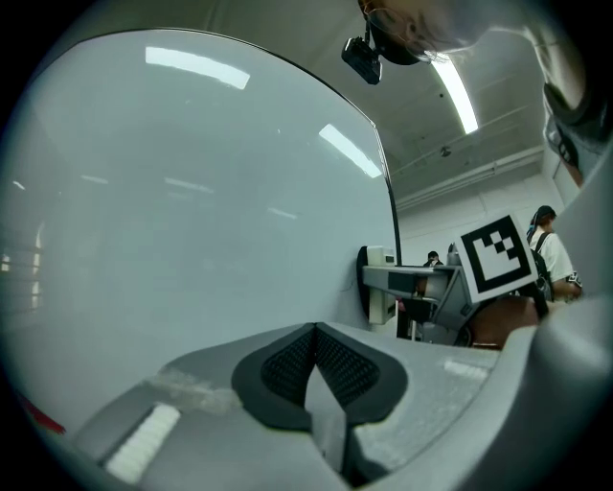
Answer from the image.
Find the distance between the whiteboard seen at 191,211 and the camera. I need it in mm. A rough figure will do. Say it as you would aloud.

One hundred five millimetres.

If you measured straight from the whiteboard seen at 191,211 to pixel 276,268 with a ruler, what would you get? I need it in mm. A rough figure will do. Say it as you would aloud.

Ninety-seven millimetres.

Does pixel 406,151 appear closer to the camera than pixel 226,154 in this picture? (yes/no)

No.

